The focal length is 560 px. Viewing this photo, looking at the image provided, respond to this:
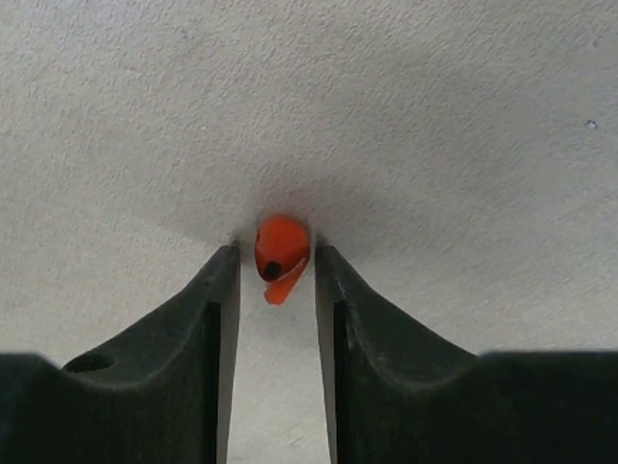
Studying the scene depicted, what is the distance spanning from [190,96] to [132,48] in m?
0.016

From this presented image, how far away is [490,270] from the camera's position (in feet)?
0.504

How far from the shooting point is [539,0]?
10.5 centimetres

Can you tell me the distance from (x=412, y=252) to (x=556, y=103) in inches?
2.04

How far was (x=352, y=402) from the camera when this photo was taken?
0.077 m

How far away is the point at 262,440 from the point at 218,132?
141 mm

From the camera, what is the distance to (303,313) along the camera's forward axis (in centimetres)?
16.9

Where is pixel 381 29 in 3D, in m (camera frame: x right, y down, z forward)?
(0.014, -0.041, 0.109)

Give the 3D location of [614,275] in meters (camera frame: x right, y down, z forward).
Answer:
(0.082, 0.011, 0.153)

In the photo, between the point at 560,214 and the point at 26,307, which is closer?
the point at 560,214

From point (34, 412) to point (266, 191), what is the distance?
10.6cm

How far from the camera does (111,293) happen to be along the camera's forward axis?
0.166 meters

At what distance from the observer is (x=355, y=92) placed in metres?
0.119

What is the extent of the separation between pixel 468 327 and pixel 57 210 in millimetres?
122

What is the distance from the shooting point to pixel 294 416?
0.208 m

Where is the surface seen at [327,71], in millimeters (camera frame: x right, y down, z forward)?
(4, -34, 116)

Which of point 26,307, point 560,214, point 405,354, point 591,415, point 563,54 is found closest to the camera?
point 591,415

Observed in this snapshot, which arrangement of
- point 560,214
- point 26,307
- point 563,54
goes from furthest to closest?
point 26,307
point 560,214
point 563,54

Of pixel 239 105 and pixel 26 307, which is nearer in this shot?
pixel 239 105

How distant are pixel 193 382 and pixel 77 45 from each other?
3.13 inches

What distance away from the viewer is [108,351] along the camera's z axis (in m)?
0.078

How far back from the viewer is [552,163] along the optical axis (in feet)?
0.425
